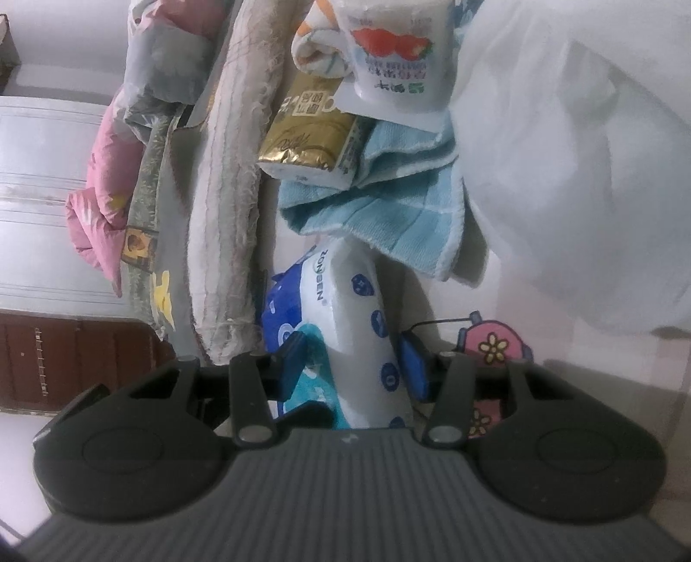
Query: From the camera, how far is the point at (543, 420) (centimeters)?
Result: 5.5 cm.
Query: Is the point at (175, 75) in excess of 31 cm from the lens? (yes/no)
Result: Yes.
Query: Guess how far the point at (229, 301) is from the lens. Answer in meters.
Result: 0.257 m.
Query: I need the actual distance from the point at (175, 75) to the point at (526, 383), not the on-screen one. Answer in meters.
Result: 0.660 m.
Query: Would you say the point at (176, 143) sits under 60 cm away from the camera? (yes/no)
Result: Yes.
